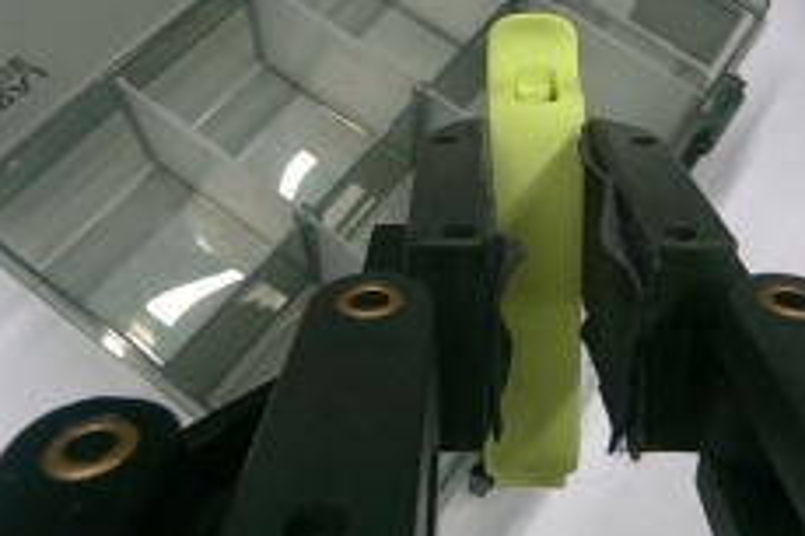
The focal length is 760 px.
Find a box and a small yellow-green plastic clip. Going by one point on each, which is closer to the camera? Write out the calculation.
Box: at (134, 15), depth ≈ 24.1 cm
Small yellow-green plastic clip: at (533, 96), depth ≈ 9.7 cm
Comparison: 9.7 < 24.1
Closer: small yellow-green plastic clip
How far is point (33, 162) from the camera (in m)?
0.19
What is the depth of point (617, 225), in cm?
8.9
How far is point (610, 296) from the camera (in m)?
0.09
